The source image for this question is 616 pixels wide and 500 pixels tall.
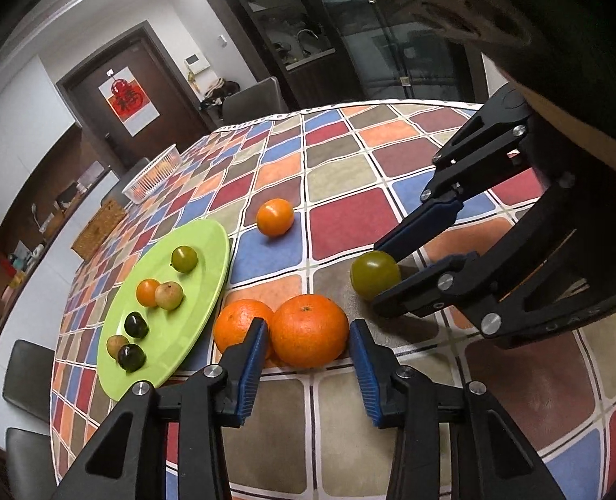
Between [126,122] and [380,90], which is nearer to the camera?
[380,90]

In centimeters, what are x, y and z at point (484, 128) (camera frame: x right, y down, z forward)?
(8.5, -6.0, 8.8)

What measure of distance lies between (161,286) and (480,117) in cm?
26.9

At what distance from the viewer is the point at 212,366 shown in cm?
7.6

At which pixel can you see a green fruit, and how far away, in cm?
(375,275), 12.2 cm

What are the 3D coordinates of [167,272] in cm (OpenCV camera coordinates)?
(-16.4, 2.5, 25.9)

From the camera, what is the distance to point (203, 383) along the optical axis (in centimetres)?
6.8

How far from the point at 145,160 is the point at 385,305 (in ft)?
4.558

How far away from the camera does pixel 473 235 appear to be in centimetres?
13.8

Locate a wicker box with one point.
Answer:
(100, 230)

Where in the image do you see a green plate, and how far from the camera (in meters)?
(197, 307), 0.183 meters

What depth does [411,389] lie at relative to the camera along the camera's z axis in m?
0.065

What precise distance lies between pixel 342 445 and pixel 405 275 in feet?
0.335

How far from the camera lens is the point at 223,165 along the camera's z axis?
47.0 cm

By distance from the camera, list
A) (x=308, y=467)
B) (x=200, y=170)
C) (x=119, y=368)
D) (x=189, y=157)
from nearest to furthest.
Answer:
1. (x=308, y=467)
2. (x=119, y=368)
3. (x=200, y=170)
4. (x=189, y=157)

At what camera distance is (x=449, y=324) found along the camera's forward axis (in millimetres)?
110

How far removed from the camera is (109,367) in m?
0.178

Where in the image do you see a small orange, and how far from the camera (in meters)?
(275, 216), 0.205 meters

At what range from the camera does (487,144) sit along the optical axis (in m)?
0.083

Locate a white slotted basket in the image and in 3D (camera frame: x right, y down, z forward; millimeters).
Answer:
[152,175], at (-496, -246, 665)

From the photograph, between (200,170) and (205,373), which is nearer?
(205,373)

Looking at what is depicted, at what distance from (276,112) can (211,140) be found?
348 mm
